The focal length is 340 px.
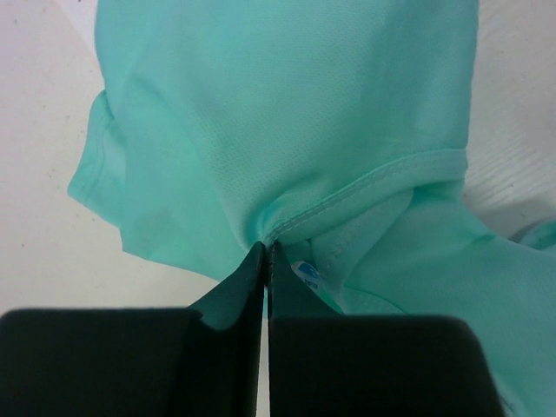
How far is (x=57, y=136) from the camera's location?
0.970 feet

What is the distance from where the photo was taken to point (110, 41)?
165 millimetres

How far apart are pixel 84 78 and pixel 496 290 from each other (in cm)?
32.0

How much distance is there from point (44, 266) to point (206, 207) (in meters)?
0.266

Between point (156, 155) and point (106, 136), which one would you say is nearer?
point (156, 155)

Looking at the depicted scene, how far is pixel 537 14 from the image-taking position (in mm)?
175

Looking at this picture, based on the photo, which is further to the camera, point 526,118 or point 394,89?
point 526,118

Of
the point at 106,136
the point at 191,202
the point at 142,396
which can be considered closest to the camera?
the point at 142,396

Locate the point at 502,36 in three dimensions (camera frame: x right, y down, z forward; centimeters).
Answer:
(11.9, -9.5, 18.1)

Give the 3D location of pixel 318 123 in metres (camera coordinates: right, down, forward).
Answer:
(0.014, -0.035, 0.134)

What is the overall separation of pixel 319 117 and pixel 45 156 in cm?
28.8

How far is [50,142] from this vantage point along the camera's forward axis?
29.9 cm

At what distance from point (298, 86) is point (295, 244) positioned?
2.56 inches

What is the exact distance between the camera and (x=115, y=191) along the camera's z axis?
26.0 centimetres

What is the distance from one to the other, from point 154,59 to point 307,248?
0.111 meters

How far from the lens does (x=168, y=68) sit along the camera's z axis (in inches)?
5.99

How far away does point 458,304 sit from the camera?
0.147 m

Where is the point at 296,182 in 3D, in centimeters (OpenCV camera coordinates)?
(0.5, -1.2, 13.8)

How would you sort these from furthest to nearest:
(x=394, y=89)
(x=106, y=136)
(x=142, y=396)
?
(x=106, y=136), (x=394, y=89), (x=142, y=396)

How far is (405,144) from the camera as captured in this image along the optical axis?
14.0 cm

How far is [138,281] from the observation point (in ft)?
0.973

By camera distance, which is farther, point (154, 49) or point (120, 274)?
point (120, 274)

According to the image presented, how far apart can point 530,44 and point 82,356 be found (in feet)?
0.767
